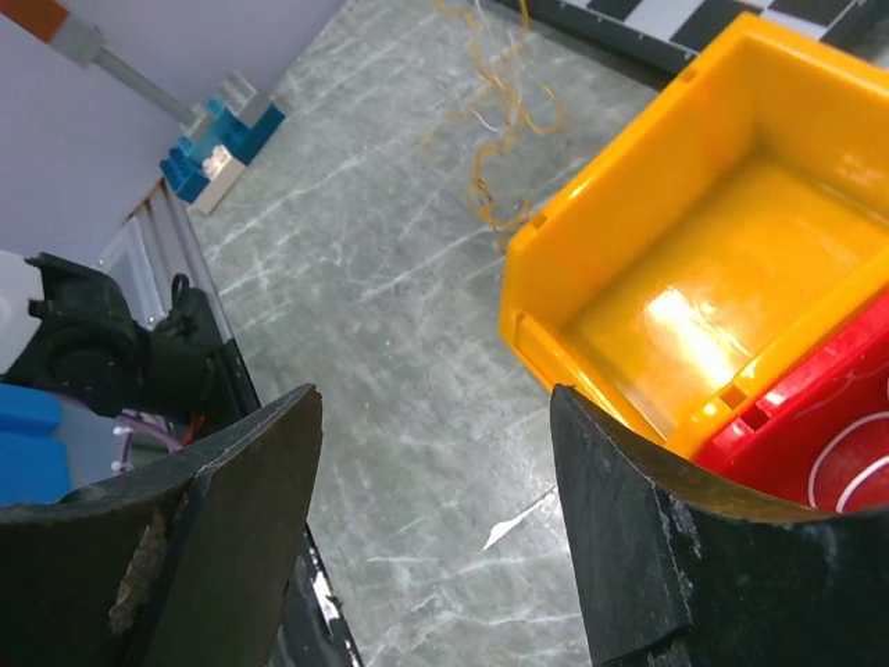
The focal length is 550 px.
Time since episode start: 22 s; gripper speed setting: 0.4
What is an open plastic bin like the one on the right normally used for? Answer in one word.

Storage

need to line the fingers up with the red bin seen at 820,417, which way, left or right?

right

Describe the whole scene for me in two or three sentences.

Two dark gripper fingers reach in from the bottom over a grey, marble-patterned surface. On the right are an empty yellow-orange plastic bin and a red one beside it, with a tangle of yellow string and a black and white checkered board near the top. On the left are some blue and white blocks and part of some black equipment with wires.

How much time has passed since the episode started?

22 seconds have passed since the episode started.

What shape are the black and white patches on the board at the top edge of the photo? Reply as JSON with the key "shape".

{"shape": "square"}

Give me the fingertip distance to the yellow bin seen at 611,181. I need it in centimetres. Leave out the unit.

15.1

